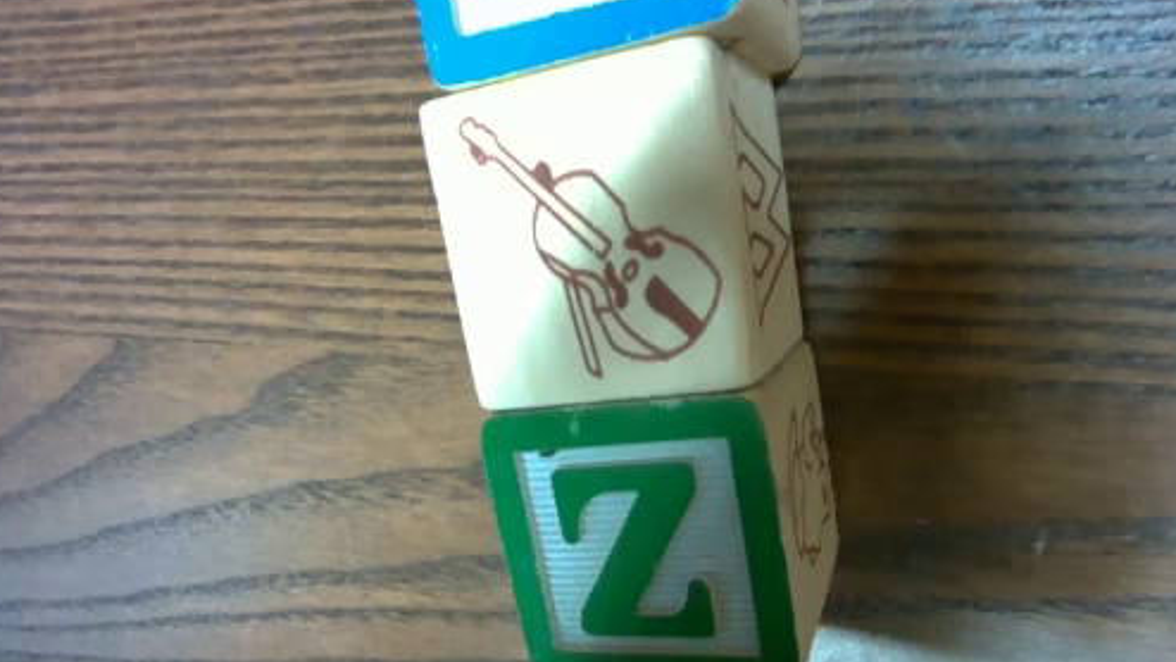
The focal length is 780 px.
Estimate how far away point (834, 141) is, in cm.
9.0
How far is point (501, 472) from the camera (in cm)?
7.9
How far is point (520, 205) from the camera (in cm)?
7.2
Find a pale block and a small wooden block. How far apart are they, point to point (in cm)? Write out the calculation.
Pale block: at (503, 29), depth ≈ 6.9 cm
Small wooden block: at (608, 177), depth ≈ 6.9 cm
Gap in the image plane ≈ 1.6 cm
Depth gap = 6.9 − 6.9 = 0.0 cm
Total distance = √(gap in the image plane² + depth gap²) = √(1.6² + 0.0²) = 1.6 cm
